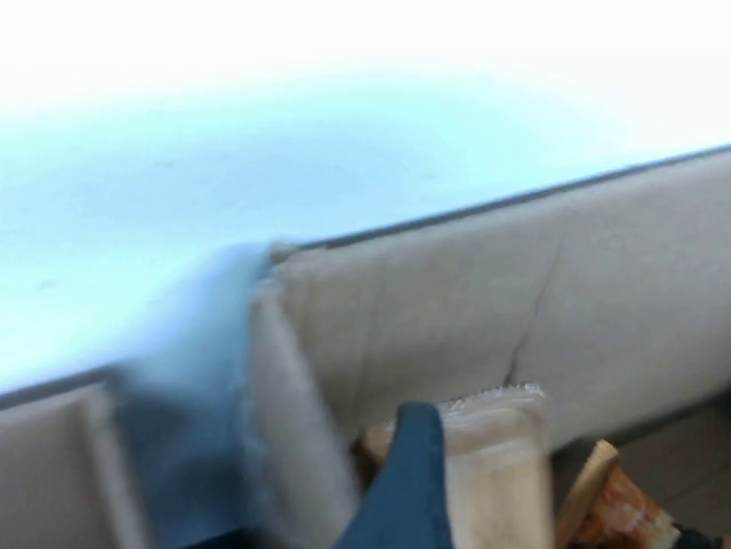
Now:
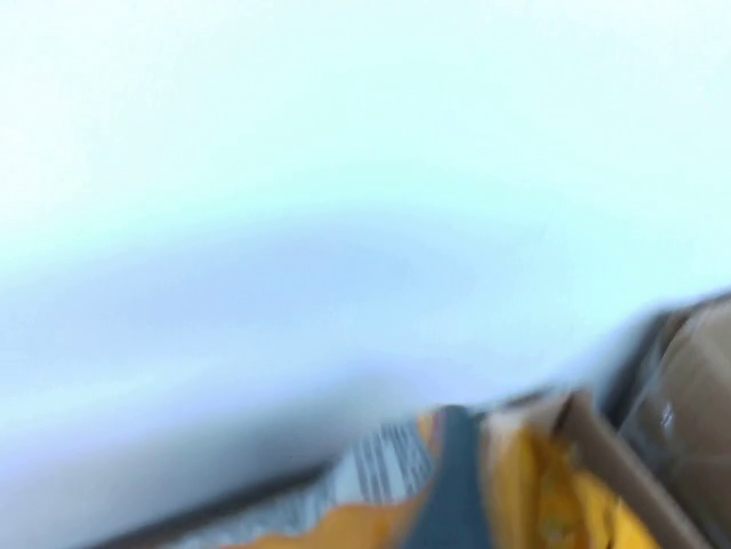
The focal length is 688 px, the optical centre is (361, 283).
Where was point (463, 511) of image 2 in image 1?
on the gripper
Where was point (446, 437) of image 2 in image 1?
on the gripper
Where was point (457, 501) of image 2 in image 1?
on the gripper
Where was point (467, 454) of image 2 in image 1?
on the gripper
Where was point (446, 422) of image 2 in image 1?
on the gripper
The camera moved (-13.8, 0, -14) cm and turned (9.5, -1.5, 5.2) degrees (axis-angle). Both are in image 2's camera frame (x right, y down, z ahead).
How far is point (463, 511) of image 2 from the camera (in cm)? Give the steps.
In image 1: it moves with the camera, so can't triangulate
Depth by eye ≈ 7.9 cm
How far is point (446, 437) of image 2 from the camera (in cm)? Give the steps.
In image 1: it moves with the camera, so can't triangulate
Depth by eye ≈ 9.8 cm
